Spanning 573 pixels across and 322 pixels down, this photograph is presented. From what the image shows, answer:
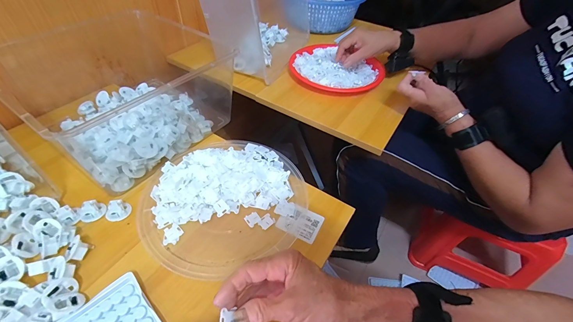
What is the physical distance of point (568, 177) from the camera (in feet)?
1.294

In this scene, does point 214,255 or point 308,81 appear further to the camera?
point 308,81

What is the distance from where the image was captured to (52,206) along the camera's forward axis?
1.237ft

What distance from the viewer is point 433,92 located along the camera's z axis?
0.500m

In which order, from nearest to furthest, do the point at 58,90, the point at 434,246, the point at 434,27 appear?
the point at 58,90 → the point at 434,27 → the point at 434,246

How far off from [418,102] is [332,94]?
0.175 m

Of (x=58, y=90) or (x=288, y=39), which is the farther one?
(x=288, y=39)

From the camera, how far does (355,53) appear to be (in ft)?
2.109

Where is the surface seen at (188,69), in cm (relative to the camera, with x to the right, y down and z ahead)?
(-23.7, -22.2, 66.9)

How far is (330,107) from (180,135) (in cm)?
30.8

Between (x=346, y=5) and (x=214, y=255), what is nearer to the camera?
(x=214, y=255)

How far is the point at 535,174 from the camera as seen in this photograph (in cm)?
44.7

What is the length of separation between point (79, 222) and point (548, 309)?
1.730ft

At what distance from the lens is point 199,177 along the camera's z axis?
42.1 centimetres

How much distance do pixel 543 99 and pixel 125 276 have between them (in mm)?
638

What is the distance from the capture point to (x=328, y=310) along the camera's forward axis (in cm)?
24.3

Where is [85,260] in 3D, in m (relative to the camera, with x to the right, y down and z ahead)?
(-0.247, 0.122, 0.340)

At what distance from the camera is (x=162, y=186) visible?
406mm

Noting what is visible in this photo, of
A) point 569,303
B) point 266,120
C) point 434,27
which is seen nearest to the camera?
point 569,303

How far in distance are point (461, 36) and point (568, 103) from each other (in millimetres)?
319

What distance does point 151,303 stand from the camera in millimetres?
315

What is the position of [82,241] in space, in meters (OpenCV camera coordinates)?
(-0.262, 0.104, 0.355)

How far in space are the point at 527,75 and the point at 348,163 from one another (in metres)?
0.339
